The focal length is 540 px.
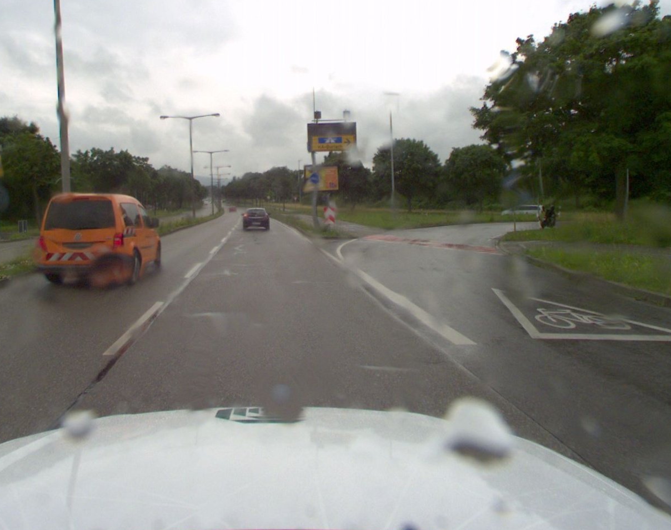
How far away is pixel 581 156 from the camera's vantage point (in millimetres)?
28229

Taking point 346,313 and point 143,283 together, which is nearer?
point 346,313

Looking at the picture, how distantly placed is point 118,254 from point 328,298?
3707mm

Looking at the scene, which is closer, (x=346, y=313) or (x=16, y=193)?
(x=346, y=313)

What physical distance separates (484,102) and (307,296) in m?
30.2

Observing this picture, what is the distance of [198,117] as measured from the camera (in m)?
48.5

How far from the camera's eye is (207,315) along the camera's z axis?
7535mm

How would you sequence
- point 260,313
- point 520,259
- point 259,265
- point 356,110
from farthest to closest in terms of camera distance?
1. point 356,110
2. point 520,259
3. point 259,265
4. point 260,313

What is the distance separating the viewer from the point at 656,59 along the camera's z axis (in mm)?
25311

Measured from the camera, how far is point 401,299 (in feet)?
29.6

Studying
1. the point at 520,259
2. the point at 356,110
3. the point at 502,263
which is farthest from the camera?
the point at 356,110

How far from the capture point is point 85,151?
219ft

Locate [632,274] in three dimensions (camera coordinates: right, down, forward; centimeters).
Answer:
(545, 11, 1127)

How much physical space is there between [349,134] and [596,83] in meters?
13.5

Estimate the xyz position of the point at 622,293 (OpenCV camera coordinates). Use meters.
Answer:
(4.88, 0.43, 10.44)

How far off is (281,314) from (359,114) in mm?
22504

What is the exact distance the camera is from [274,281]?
1079cm

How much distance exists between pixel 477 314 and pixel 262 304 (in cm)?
307

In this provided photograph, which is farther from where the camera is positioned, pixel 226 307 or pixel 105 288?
pixel 105 288

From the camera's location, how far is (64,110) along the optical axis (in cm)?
1497

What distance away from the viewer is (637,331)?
7210 mm

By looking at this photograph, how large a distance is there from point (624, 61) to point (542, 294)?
21646mm

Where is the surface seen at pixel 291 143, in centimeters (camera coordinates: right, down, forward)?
(-248, -646, 2841)
